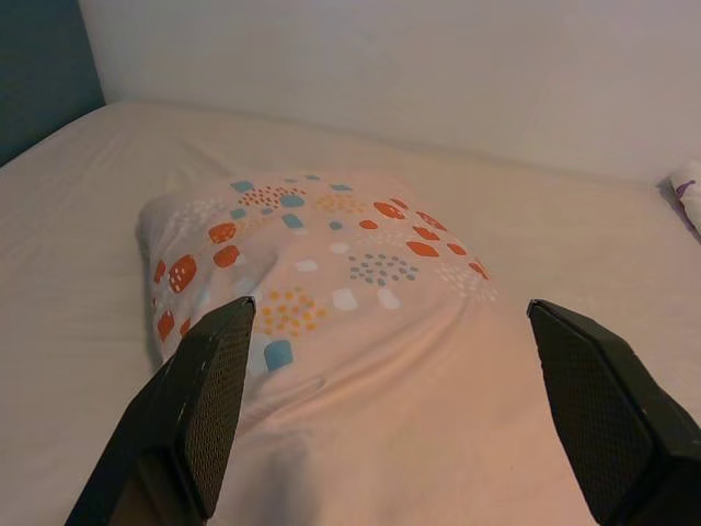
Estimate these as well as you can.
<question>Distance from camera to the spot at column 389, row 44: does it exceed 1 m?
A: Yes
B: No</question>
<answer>B</answer>
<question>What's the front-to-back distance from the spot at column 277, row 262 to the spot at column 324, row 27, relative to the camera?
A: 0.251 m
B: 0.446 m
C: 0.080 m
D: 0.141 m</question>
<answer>B</answer>
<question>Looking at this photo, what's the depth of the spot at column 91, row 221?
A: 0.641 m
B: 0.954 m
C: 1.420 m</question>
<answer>A</answer>
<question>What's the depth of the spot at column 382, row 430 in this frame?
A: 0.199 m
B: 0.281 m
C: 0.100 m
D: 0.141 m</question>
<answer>B</answer>
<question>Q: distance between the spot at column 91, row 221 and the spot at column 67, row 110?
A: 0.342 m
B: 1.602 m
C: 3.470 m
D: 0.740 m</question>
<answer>A</answer>
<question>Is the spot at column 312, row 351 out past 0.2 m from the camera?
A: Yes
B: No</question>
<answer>A</answer>
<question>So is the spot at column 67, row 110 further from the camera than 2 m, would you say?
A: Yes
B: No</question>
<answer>B</answer>
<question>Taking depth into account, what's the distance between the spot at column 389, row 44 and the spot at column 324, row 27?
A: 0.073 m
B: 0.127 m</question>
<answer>B</answer>
